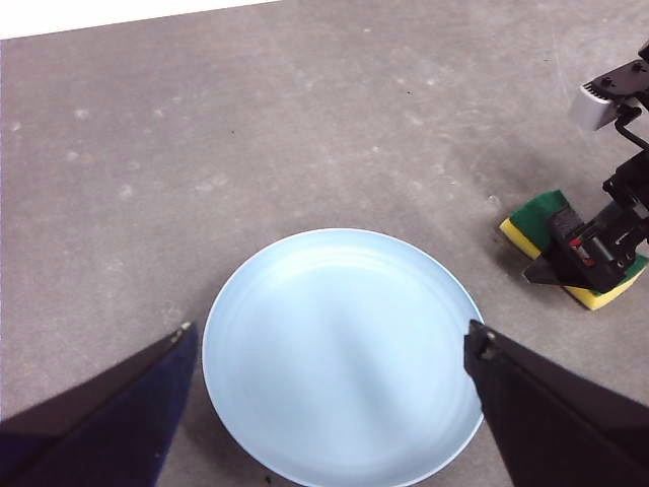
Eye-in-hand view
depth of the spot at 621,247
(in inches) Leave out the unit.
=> 13.1
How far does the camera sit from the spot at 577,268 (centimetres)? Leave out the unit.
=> 35.2
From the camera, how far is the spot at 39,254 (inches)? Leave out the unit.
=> 14.9
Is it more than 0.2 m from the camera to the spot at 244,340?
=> yep
